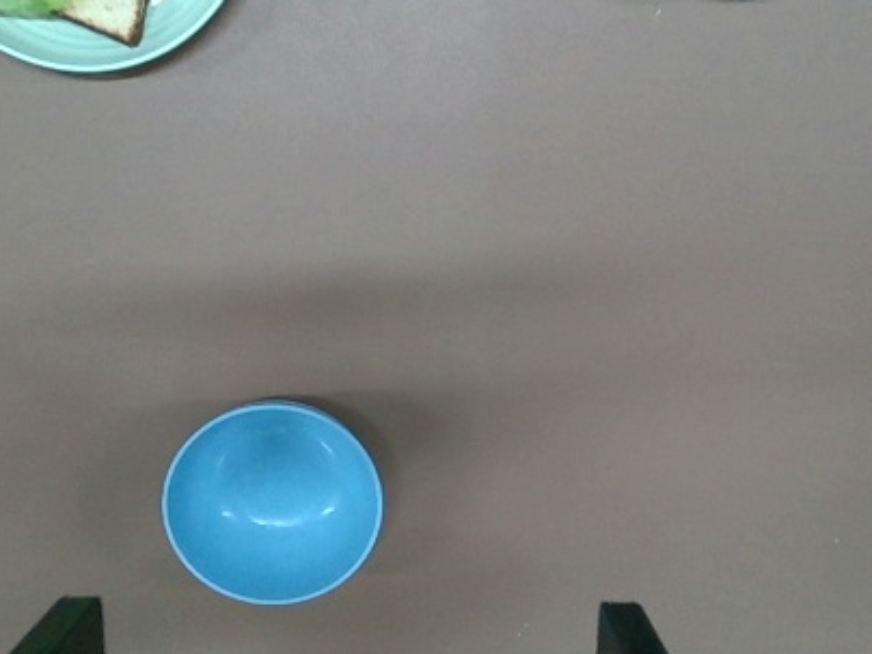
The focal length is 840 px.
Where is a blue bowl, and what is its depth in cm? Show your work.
Pixel: (275, 493)
Edges: (199, 431), (347, 579)
Size in pixels = sqrt((347 - 199)^2 + (579 - 431)^2) = 209 px
Real size: about 13.3 cm
Distance = focal length * real size / size in pixels = 840 * 13.3 / 209 = 53.5 cm
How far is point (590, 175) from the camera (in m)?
0.53
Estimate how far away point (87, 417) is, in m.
0.55
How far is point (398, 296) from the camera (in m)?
0.55
